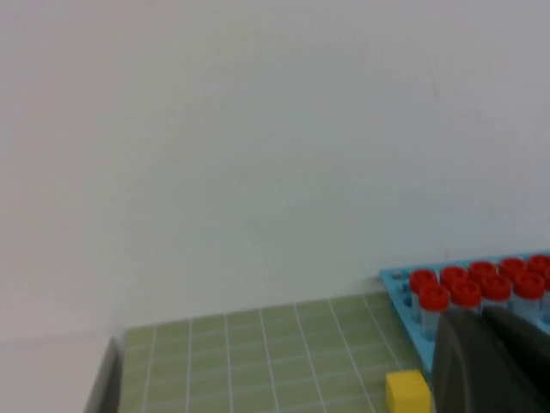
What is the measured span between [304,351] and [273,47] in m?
0.358

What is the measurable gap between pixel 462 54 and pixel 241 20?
25.9cm

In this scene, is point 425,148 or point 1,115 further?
point 425,148

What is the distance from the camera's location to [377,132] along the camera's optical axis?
0.641 meters

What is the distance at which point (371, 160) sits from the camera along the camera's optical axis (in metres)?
0.655

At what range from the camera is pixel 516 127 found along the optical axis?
65.8 centimetres

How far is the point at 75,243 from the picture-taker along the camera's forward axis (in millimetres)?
660

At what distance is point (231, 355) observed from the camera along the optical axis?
63.9cm

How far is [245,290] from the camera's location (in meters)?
0.712

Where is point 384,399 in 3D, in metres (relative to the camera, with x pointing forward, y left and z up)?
(0.546, -0.112, -0.195)

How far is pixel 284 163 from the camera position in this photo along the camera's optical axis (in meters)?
0.646

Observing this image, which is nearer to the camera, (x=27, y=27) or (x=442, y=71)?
(x=27, y=27)

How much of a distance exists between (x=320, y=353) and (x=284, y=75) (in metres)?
0.330

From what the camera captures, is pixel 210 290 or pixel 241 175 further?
pixel 210 290

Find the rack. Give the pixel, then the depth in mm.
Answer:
(406, 311), 606 mm

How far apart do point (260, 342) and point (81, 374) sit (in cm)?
21.9

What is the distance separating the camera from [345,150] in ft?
2.121

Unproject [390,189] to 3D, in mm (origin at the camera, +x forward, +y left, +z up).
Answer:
(674, -147, 29)
